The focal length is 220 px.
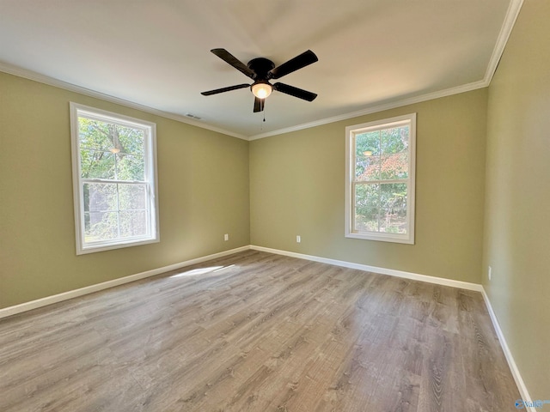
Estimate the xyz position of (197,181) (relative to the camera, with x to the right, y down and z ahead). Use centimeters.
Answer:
(-142, -45, 411)

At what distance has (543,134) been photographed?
1.21 meters

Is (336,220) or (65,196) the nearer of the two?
(65,196)

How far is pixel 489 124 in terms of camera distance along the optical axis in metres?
2.57

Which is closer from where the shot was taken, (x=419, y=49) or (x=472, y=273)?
(x=419, y=49)

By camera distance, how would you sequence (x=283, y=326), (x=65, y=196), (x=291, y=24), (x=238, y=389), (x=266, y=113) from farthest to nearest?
(x=266, y=113) → (x=65, y=196) → (x=283, y=326) → (x=291, y=24) → (x=238, y=389)

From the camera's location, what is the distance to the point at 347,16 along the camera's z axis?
5.51 ft

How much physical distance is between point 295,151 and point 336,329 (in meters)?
3.21

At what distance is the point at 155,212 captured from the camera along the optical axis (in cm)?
353

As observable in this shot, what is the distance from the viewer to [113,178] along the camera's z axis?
3.14 meters

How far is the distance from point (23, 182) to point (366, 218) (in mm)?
4412

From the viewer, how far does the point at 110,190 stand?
3115 mm

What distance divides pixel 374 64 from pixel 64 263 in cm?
416

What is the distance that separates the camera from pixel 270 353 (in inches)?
68.8

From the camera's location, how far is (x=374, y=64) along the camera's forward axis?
231 cm

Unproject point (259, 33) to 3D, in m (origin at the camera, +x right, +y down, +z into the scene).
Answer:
(-0.13, -1.42, 1.86)

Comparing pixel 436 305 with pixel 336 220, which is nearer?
pixel 436 305

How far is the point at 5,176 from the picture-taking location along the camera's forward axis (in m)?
2.30

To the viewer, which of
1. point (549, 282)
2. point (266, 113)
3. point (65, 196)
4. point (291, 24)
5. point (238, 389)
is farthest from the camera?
point (266, 113)

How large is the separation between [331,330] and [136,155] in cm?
349

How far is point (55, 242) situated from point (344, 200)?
3961 millimetres

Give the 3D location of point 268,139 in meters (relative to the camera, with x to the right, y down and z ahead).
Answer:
(-0.14, -1.41, 4.77)

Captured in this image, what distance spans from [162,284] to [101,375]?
1636 mm
